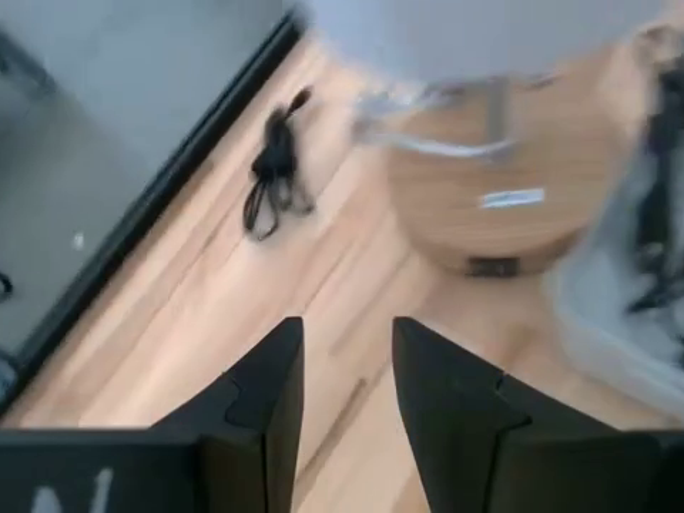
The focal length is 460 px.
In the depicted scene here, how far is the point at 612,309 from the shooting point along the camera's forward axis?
26.9 centimetres

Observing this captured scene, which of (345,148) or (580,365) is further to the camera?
(345,148)

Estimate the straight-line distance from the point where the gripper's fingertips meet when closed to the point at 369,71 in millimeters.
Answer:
105

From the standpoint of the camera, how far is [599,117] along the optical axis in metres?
0.300

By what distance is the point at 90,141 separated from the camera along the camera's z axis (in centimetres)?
177.9

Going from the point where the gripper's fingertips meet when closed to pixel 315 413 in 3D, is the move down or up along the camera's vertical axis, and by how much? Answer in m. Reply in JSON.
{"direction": "down", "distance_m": 0.080}

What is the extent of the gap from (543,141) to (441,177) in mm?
66

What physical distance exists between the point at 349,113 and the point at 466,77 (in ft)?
0.877

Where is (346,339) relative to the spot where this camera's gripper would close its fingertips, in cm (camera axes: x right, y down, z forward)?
(0.1, 3.5, 19.9)

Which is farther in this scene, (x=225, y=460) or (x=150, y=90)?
(x=150, y=90)

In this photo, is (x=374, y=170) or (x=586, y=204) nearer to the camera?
(x=586, y=204)

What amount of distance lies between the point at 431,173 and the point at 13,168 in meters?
2.141

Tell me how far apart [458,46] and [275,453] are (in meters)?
0.129

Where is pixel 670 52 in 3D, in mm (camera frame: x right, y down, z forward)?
(183, -114, 270)

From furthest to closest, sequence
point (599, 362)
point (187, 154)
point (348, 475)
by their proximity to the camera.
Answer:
1. point (187, 154)
2. point (348, 475)
3. point (599, 362)

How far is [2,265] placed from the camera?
5.164 feet

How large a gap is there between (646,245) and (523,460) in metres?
0.255

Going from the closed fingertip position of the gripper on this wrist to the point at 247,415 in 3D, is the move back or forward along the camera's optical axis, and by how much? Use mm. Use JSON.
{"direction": "back", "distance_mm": 49}

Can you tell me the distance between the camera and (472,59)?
147mm

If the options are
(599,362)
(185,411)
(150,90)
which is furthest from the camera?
(150,90)

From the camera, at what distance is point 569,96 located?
314mm

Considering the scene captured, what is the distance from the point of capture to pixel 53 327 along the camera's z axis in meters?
0.375

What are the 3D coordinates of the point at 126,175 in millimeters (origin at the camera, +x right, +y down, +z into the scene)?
(-788, -294, 1624)

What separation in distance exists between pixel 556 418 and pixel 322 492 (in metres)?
0.241

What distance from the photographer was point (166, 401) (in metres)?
0.326

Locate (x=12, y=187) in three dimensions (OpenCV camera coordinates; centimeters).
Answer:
(-135.4, -28.5, 178.6)

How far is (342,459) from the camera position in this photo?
275 millimetres
